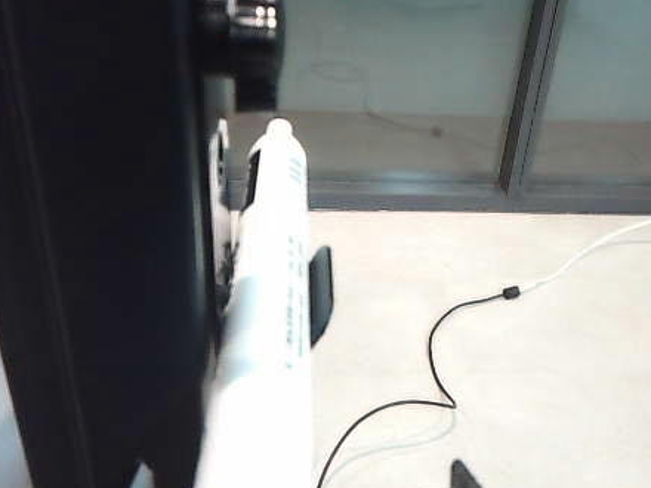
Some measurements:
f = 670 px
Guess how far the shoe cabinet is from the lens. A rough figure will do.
This photo doesn't show any shoe cabinet.

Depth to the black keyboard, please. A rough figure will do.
I don't see the black keyboard anywhere in the frame.

